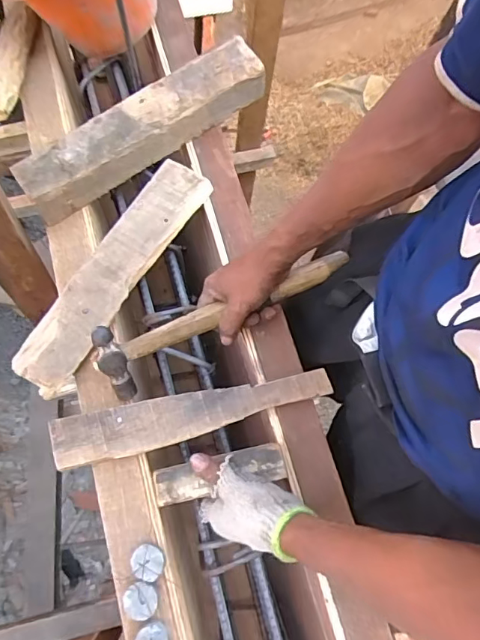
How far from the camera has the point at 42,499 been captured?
1.73 metres

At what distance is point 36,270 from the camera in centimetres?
71.4

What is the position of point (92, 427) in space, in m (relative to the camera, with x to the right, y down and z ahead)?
(-0.175, 0.127, 0.555)

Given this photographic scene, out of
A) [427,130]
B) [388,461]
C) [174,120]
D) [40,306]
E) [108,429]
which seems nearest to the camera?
[427,130]

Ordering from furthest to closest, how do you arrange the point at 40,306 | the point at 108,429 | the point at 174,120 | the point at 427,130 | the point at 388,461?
the point at 40,306 > the point at 174,120 > the point at 108,429 > the point at 388,461 > the point at 427,130

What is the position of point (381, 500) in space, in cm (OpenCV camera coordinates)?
(14.5, 18.6, 50.5)

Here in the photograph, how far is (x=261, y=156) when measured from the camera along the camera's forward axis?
56.85 inches

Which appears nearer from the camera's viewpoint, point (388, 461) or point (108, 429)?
point (388, 461)

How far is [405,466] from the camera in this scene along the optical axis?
0.48 m

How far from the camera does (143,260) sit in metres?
0.62

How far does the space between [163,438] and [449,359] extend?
1.137 ft

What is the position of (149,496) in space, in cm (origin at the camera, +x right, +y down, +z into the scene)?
(-10.7, 20.7, 55.7)

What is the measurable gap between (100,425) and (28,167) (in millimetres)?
349

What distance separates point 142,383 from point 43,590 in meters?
1.23

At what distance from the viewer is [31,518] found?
5.623 feet

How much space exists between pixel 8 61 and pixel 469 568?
0.83 meters

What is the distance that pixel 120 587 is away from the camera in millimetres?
516

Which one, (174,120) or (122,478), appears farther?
(174,120)

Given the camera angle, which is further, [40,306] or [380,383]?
[40,306]

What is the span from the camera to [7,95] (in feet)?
2.24

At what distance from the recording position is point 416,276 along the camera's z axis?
37.5 cm

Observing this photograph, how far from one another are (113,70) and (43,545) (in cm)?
164.6

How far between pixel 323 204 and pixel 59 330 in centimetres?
34.7
